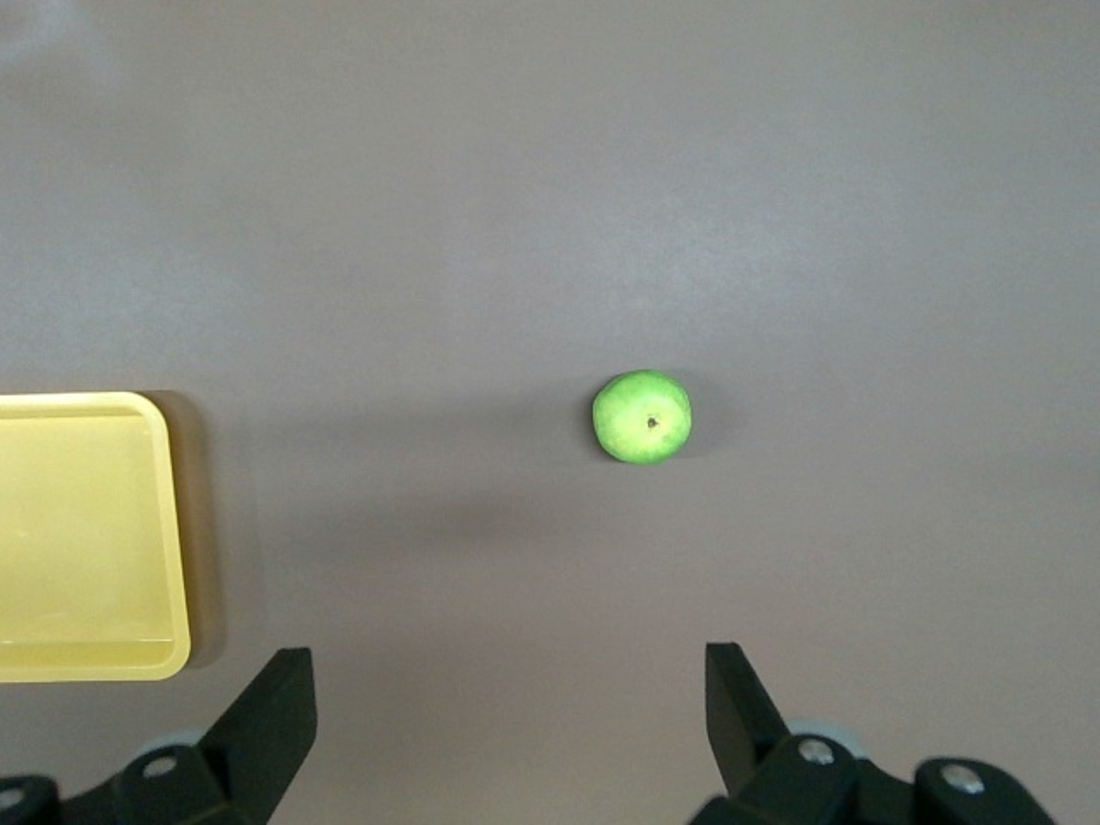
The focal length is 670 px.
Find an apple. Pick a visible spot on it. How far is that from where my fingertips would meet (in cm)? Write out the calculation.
Where the fingertips would meet: pixel (510, 657), depth: about 16.4 cm
Apple: pixel (643, 408), depth: about 50.9 cm
Forward = object depth - fingertip depth = 50.9 - 16.4 = 34.5 cm
Right of the fingertips: about 7.9 cm
Down from the fingertips: about -6.5 cm
Total distance = sqrt(forward^2 + right^2 + down^2) = sqrt(34.5^2 + 7.9^2 + (-6.5)^2) = 36.0 cm
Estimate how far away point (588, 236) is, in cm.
55.7
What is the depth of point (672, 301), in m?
0.561
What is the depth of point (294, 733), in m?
0.137
